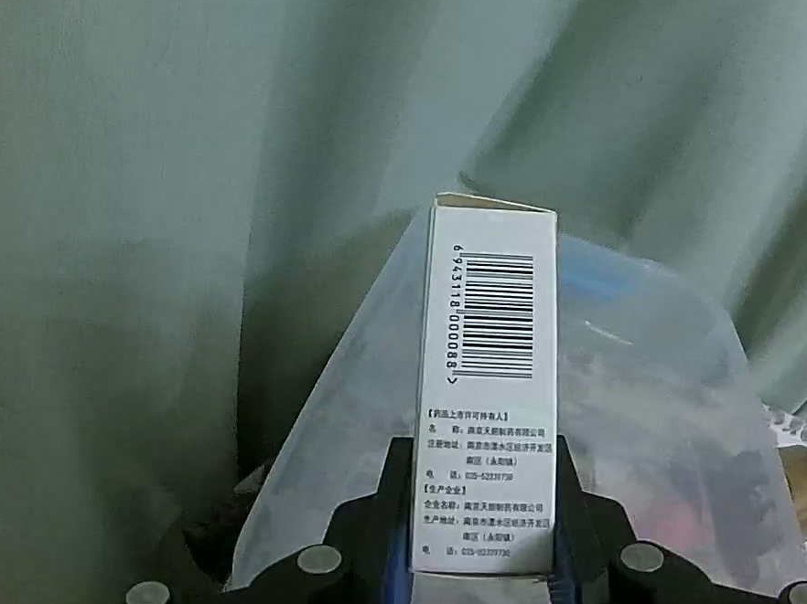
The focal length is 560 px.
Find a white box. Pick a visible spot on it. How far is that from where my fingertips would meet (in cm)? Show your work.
Where the fingertips would meet: at (469, 454), depth: about 13.1 cm
White box: at (486, 388), depth: about 9.4 cm
Ahead = object depth - fingertip depth = 9.4 - 13.1 = -3.7 cm
Right of the fingertips: about 0.3 cm
Down from the fingertips: about -2.1 cm
Distance = sqrt(ahead^2 + right^2 + down^2) = sqrt((-3.7)^2 + 0.3^2 + (-2.1)^2) = 4.3 cm
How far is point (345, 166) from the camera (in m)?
0.38
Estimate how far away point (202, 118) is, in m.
0.26
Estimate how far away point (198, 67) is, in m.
0.24
